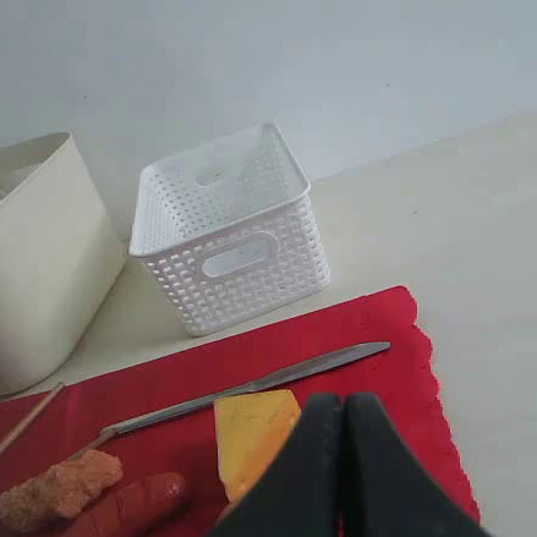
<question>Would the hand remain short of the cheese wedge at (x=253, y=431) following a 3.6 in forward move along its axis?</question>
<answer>yes</answer>
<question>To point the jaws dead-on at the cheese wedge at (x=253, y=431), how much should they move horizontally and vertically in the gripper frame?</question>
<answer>4.7 cm to the left, 13.0 cm down</answer>
